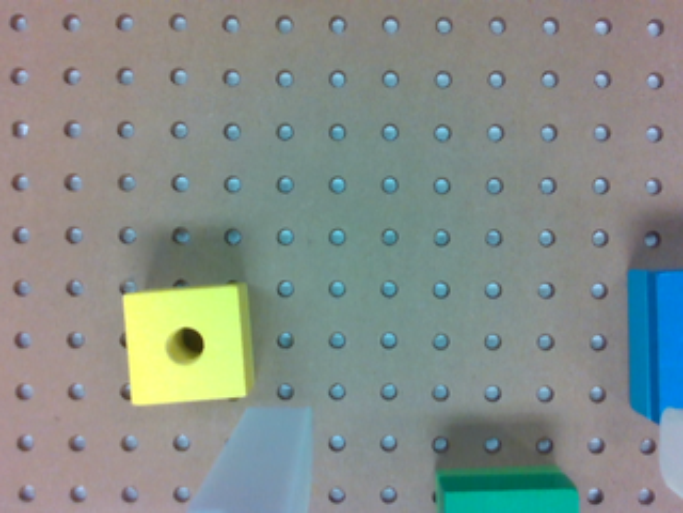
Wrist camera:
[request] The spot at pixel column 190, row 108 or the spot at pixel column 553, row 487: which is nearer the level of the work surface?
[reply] the spot at pixel column 190, row 108
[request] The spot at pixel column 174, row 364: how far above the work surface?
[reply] 3.0 centimetres
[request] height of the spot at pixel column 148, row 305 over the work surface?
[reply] 3.0 centimetres
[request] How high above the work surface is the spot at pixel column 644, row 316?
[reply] 1.6 centimetres
